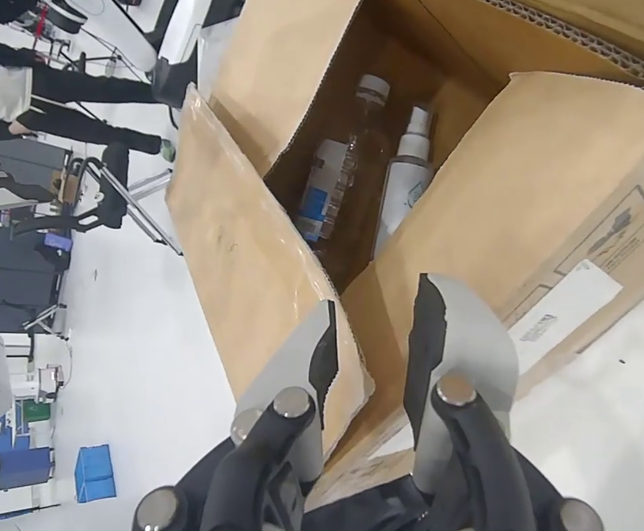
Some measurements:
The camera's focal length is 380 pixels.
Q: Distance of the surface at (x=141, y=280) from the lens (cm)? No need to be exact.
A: Roughly 298 cm
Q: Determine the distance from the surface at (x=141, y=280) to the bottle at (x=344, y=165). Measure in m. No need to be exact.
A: Roughly 2.97 m
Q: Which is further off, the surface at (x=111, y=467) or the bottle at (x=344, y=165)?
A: The surface at (x=111, y=467)
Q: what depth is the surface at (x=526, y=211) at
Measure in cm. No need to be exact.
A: Roughly 12 cm
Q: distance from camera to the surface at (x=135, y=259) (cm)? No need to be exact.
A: Roughly 311 cm
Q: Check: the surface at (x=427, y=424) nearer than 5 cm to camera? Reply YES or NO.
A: NO
